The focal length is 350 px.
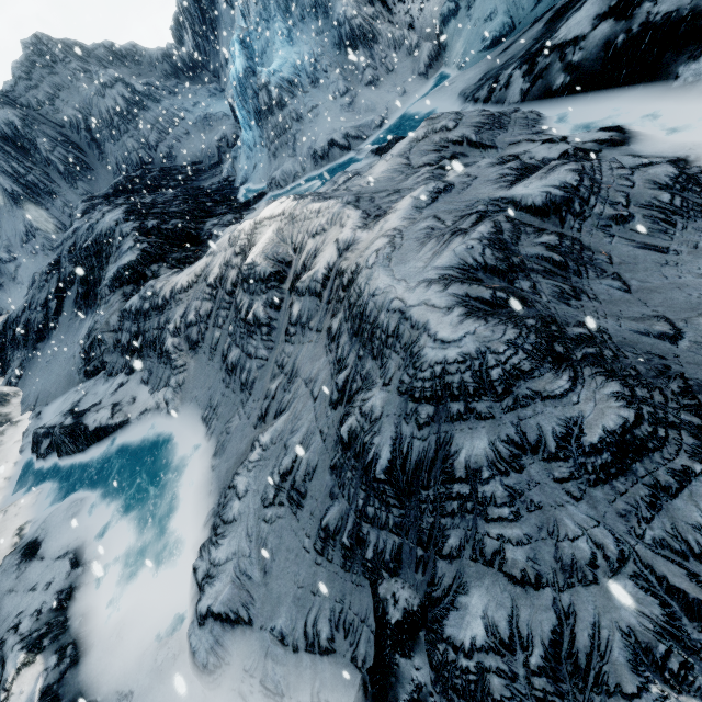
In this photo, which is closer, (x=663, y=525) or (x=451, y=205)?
(x=663, y=525)

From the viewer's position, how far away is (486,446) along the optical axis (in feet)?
7.43

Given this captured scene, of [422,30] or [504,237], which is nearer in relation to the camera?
[504,237]

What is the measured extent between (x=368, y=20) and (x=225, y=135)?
13.1m

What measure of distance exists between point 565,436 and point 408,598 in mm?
1583

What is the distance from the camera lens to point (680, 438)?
6.65 ft

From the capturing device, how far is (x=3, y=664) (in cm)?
449

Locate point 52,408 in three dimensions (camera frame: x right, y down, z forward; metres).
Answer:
(-9.11, 1.75, 10.70)

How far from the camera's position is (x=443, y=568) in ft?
7.80

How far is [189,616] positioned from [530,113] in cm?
953

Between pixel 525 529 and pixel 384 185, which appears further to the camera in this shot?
pixel 384 185

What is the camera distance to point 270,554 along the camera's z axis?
11.7ft

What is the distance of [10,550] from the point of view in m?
6.54

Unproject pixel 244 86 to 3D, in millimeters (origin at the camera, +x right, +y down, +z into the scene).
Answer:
(-4358, -10796, 14305)

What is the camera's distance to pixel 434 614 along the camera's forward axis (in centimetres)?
238

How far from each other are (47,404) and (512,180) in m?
13.7

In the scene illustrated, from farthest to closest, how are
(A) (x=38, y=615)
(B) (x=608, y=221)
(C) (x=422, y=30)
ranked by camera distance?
(C) (x=422, y=30), (A) (x=38, y=615), (B) (x=608, y=221)

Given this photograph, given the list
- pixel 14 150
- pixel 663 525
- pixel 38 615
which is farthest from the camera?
pixel 14 150

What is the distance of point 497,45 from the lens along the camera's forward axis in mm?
10133

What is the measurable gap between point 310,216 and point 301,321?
1.94 metres

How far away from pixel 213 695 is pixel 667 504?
411cm

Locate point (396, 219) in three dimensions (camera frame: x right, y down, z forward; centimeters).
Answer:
(53, -153, 410)

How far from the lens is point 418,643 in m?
2.40
